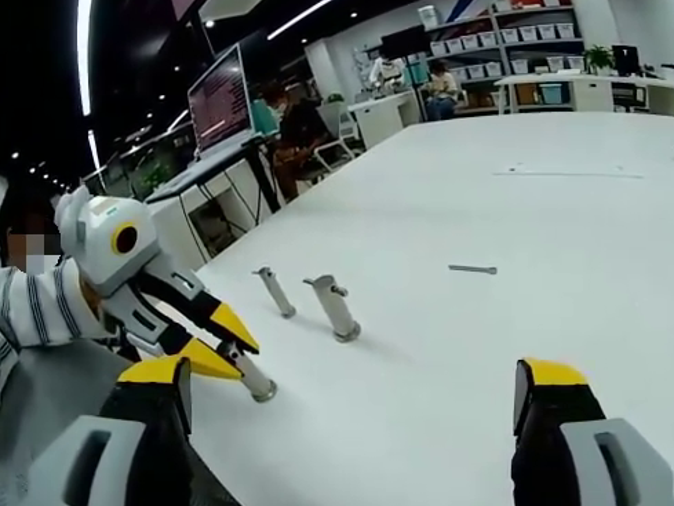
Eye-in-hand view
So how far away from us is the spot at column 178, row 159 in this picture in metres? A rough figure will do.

around 4.7 m

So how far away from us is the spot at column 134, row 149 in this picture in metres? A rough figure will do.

around 4.3 m

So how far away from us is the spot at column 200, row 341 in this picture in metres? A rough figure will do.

around 0.2 m

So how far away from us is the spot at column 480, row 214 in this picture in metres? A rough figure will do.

around 0.4 m

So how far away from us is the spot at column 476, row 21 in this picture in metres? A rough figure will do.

around 3.6 m

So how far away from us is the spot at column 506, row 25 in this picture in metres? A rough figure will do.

around 3.3 m

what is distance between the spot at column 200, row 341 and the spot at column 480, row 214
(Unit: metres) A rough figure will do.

around 0.4 m

